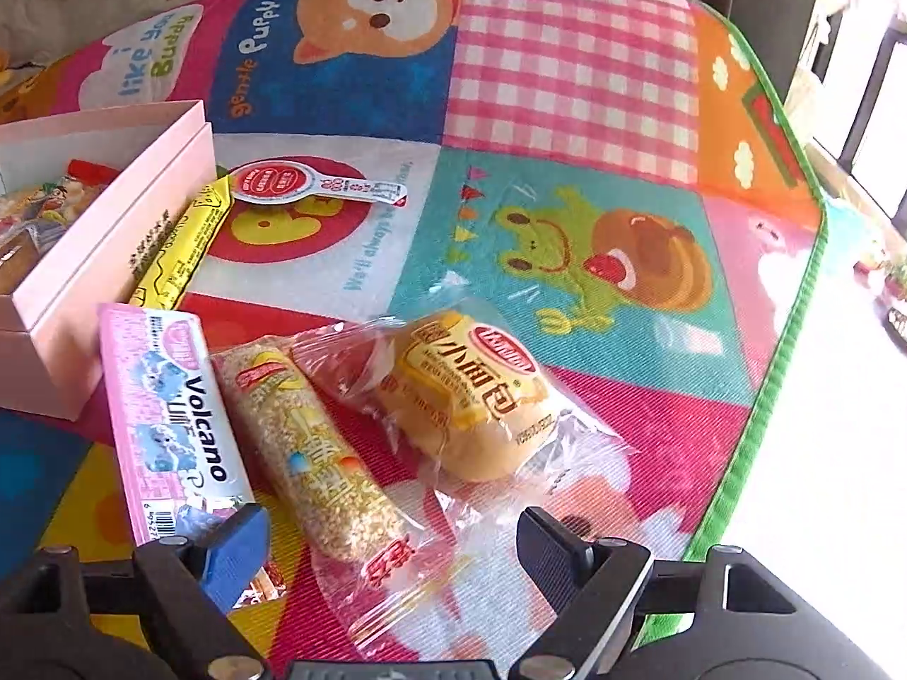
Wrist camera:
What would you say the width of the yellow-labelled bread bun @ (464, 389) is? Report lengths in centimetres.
The yellow-labelled bread bun @ (464, 389): about 7 cm.
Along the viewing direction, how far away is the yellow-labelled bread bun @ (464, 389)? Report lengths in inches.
Maybe 7 in.
